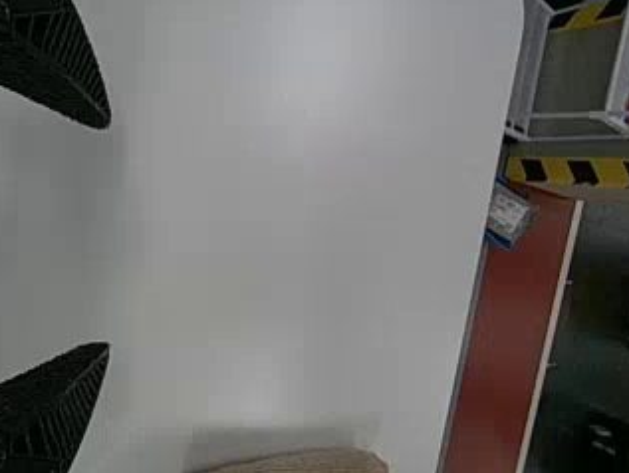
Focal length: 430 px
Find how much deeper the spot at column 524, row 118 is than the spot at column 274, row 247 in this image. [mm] 1610
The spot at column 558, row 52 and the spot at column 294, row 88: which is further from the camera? spot at column 558, row 52
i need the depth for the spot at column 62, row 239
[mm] 193
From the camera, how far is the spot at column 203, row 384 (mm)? 254
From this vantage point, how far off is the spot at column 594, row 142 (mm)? 1744
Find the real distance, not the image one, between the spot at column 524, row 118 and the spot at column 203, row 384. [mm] 1973
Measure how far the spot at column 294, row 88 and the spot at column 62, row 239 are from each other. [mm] 156
